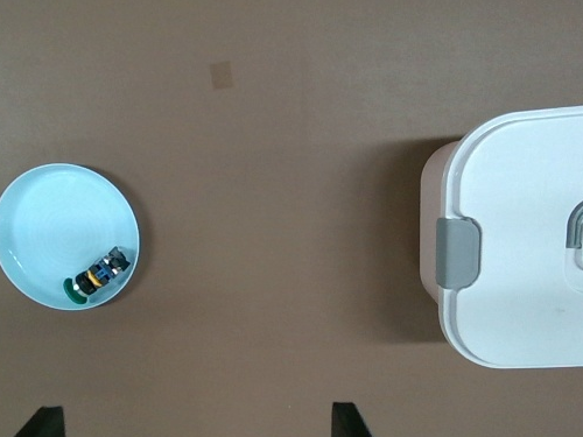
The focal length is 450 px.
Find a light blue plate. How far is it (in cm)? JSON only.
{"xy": [61, 217], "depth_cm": 56.6}
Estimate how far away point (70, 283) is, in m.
0.554
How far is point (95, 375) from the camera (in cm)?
60.8
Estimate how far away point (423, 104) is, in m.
0.520
